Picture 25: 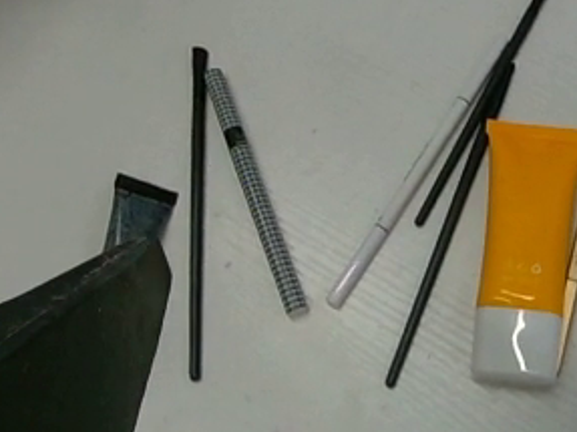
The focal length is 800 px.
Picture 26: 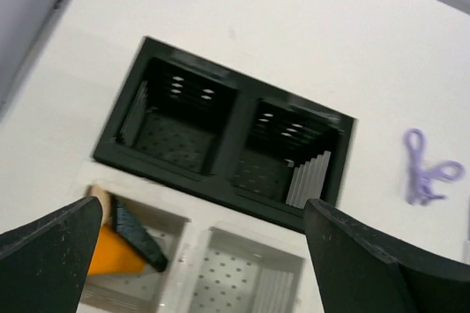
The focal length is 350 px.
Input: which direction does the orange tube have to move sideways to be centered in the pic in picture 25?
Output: left
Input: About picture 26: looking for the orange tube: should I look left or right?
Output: left
